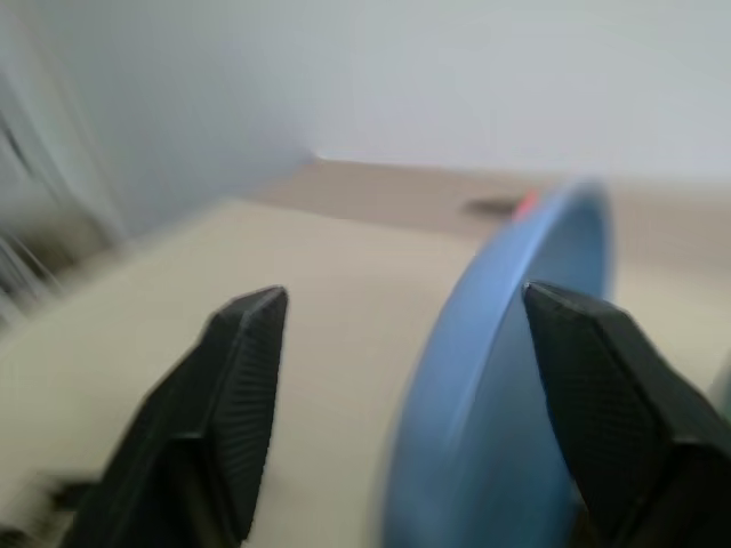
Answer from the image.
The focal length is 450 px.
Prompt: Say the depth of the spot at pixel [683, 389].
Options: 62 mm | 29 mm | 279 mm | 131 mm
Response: 62 mm

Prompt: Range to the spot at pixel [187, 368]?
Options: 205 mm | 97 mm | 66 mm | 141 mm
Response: 66 mm

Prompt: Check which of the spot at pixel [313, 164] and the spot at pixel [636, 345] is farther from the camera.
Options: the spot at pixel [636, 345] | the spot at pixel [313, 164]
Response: the spot at pixel [313, 164]

